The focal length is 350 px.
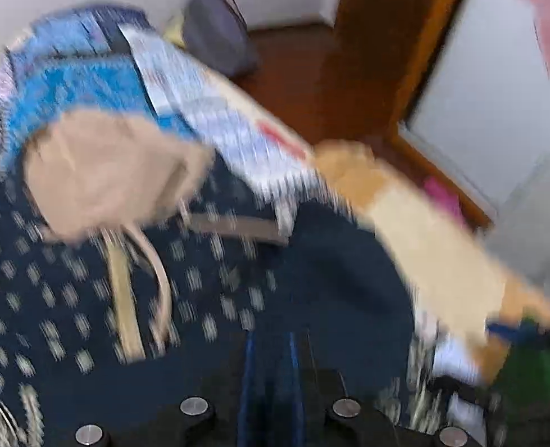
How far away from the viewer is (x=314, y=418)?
0.07 metres

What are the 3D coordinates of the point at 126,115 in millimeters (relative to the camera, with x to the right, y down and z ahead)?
(-170, -127, 361)

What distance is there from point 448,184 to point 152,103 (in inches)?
39.76

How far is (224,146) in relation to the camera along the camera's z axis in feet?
1.41

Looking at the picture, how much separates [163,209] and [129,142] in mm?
74

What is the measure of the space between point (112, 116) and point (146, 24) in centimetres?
41.9

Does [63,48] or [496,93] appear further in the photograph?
[496,93]

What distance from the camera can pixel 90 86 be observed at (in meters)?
0.43

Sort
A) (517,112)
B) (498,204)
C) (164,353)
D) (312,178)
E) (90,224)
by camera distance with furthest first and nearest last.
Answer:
(498,204), (517,112), (312,178), (90,224), (164,353)

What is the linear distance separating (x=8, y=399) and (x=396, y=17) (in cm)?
202.4

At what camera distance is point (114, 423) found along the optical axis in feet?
0.58

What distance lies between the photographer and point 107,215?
258 millimetres

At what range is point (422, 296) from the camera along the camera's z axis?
0.31m

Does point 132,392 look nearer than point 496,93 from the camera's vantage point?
Yes

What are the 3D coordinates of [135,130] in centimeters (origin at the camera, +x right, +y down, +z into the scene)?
(-15.0, -10.4, 34.6)

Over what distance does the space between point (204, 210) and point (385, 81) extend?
167.7 centimetres

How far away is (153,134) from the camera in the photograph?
0.35 metres

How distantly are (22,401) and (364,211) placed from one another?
1.179 ft

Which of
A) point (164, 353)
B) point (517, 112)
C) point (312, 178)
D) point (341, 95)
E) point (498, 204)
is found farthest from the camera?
point (341, 95)

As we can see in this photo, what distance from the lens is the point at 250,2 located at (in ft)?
5.05

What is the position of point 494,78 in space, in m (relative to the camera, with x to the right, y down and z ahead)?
(0.658, -0.453, 0.826)

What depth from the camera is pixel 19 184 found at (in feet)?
0.85

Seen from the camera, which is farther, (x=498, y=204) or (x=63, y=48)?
(x=498, y=204)
